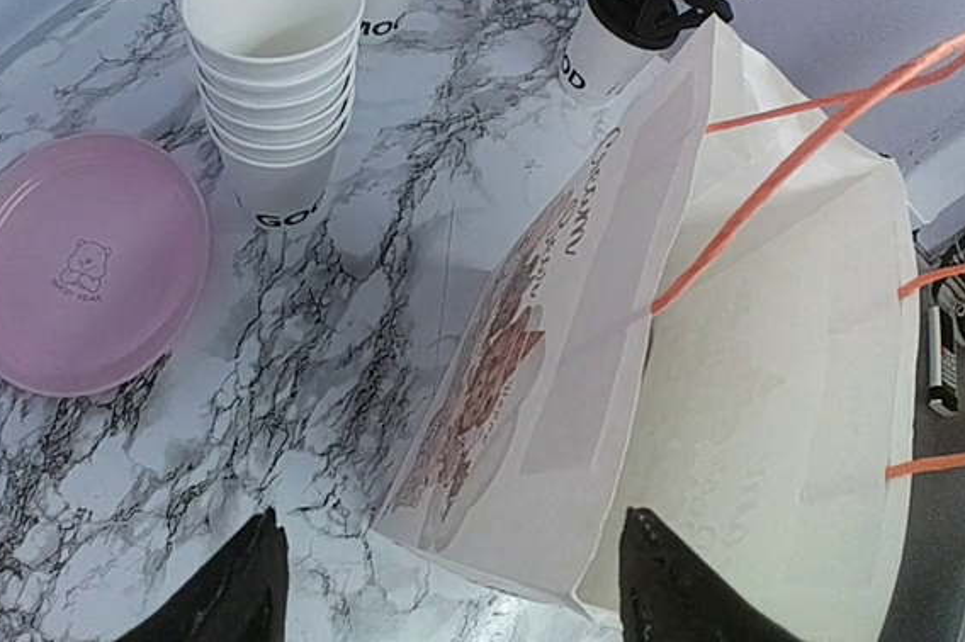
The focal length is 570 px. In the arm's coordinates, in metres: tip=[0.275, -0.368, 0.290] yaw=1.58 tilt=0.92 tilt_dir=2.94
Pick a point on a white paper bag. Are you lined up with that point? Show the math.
White paper bag: at (767, 430)
Going straight down, the gripper lands at: (342, 519)
Gap right in the image ≈ 0.163 m
Gap up in the image ≈ 0.028 m
Image right, in the arm's axes = (cos(yaw), sin(yaw)) = (cos(1.58), sin(1.58)) = (-0.009, 1.000)
Image up, in the arm's axes = (-sin(yaw), cos(yaw)) = (-1.000, -0.009)
Move = gap right * image right + gap up * image up = 0.163 * (-0.009, 1.000) + 0.028 * (-1.000, -0.009) = (-0.029, 0.163) m
Target = tip + move = (0.275, -0.368) + (-0.029, 0.163) = (0.246, -0.205) m
Length of the move = sqrt((-0.029)^2 + 0.163^2) = 0.166 m
Lined up (within 0.02 m)? 0.166 >= 0.02, so no
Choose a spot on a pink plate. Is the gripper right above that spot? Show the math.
Pink plate: at (84, 259)
Going straight down, the gripper lands at: (342, 519)
Gap right in the image ≈ -0.199 m
Gap up in the image ≈ 0.160 m
Image right, in the arm's axes = (cos(yaw), sin(yaw)) = (cos(1.58), sin(1.58)) = (-0.009, 1.000)
Image up, in the arm's axes = (-sin(yaw), cos(yaw)) = (-1.000, -0.009)
Move = gap right * image right + gap up * image up = -0.199 * (-0.009, 1.000) + 0.160 * (-1.000, -0.009) = (-0.158, -0.200) m
Target = tip + move = (0.275, -0.368) + (-0.158, -0.200) = (0.117, -0.568) m
Length of the move = sqrt((-0.158)^2 + (-0.200)^2) = 0.255 m
Lined up (within 0.02 m)? 0.255 >= 0.02, so no
